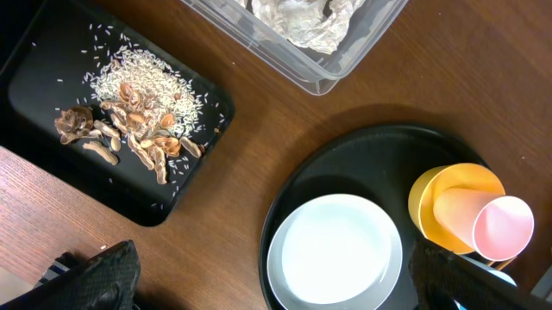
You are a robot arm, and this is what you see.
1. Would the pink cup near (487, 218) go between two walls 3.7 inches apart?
Yes.
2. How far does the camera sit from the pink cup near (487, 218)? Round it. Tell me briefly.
About 12 inches from the camera.
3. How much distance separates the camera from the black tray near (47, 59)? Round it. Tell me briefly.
About 13 inches.
